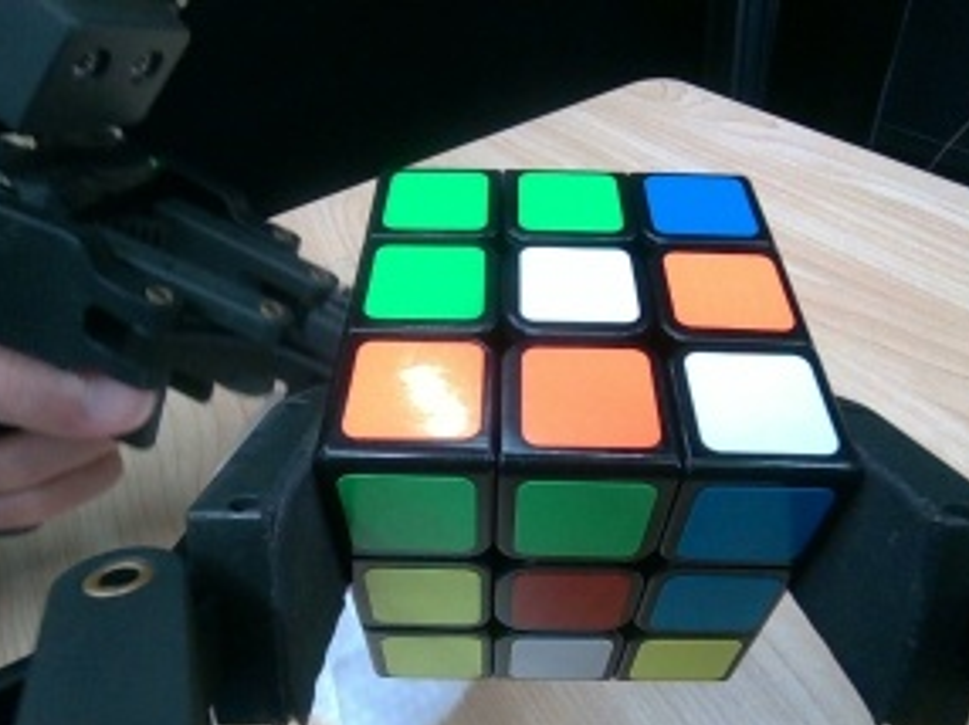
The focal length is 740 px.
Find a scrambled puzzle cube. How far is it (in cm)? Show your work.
Position in the image: (587, 462)
Endpoints: (326, 425), (838, 425)
Size in the image = 838 − 326 = 512 px
Actual size ≈ 4.9 cm
Depth = focal length × actual size ÷ size in the image = 740 × 4.9 ÷ 512 = 7.1 cm
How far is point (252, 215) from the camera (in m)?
0.191
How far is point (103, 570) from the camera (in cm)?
6.1
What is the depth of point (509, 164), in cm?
44.9
